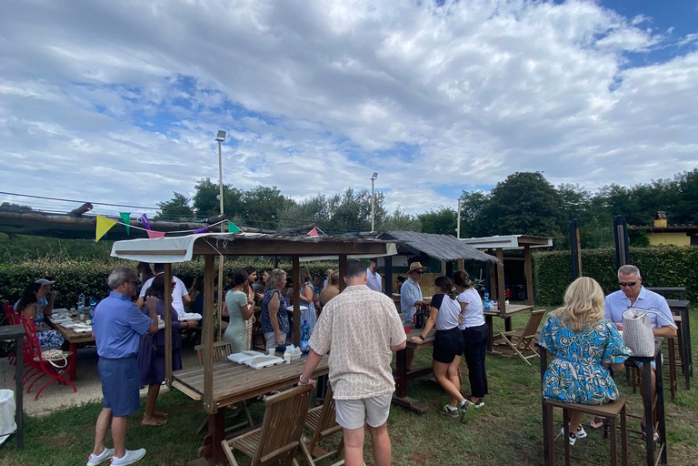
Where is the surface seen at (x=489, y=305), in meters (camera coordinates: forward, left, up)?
(7.35, -2.66, -1.37)

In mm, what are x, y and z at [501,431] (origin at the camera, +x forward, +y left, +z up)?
(3848, -1512, -1972)

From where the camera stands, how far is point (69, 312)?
22.6 feet

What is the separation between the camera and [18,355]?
11.6ft

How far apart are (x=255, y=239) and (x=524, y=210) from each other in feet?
97.9

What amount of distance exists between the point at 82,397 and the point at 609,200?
1557 inches

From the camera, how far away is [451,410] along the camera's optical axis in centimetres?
425

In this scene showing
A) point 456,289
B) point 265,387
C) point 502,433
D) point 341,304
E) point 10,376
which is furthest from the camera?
point 10,376

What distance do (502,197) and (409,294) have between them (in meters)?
27.9

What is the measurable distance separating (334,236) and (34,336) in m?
3.96

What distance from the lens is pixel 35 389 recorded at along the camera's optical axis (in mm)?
5098

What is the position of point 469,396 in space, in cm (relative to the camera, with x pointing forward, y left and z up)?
(474, -147, -200)

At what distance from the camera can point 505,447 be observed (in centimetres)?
354

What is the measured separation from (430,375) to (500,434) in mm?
1772

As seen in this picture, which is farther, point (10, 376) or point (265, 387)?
point (10, 376)

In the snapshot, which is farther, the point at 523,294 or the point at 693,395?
the point at 523,294

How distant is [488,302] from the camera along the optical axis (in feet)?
24.5

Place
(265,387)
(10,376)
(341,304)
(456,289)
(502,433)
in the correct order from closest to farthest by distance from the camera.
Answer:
1. (341,304)
2. (265,387)
3. (502,433)
4. (456,289)
5. (10,376)

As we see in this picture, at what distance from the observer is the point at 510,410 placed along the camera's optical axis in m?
4.38

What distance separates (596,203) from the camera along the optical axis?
34750 mm

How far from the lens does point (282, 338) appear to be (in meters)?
4.85

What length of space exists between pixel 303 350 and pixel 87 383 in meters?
3.35

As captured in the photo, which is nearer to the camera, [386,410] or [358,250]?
[386,410]
